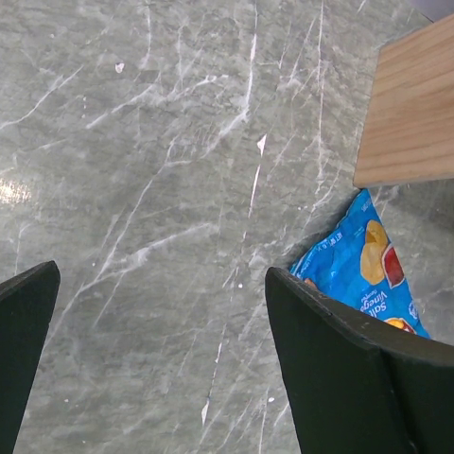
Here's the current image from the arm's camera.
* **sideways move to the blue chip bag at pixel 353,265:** 21 cm to the right
